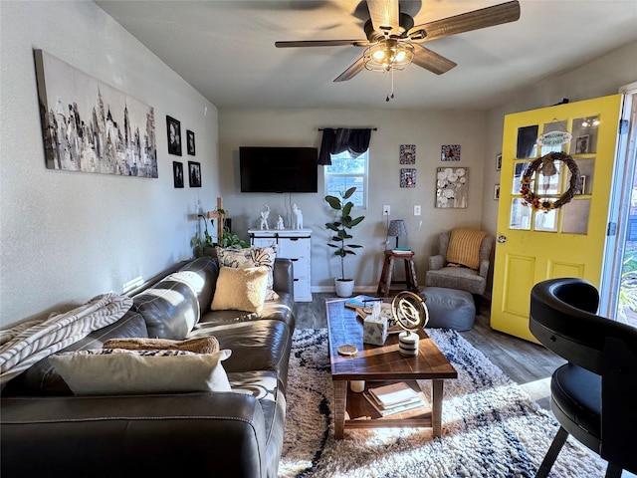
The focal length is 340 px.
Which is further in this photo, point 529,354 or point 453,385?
point 529,354

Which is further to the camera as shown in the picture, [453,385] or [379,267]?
[379,267]

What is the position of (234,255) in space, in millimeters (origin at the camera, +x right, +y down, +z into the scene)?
(-703, 137, 2854)

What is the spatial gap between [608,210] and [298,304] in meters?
3.05

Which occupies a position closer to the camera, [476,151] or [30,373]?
[30,373]

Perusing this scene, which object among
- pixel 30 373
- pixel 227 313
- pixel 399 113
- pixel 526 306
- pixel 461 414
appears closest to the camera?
pixel 30 373

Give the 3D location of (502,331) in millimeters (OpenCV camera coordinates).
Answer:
(1740, 872, 3236)

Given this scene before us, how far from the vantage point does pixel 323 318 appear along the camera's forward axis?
3.63 m

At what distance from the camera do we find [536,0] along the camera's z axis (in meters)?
1.88

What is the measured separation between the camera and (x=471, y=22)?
1.66 metres

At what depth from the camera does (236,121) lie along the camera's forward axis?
438cm

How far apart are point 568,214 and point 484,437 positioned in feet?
6.44

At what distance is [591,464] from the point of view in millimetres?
1630

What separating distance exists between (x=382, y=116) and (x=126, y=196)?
10.9 feet

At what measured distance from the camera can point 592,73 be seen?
2.75 m

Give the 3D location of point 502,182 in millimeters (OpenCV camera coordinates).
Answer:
(1738, -532, 3232)

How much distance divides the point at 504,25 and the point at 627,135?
1.31 metres

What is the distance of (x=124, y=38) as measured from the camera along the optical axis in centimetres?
220

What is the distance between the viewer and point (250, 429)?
0.91m

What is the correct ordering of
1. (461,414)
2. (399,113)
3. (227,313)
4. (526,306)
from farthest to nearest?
(399,113), (526,306), (227,313), (461,414)

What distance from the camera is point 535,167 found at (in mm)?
2891

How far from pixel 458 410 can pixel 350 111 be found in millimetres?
3578

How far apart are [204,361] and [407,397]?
4.29 feet
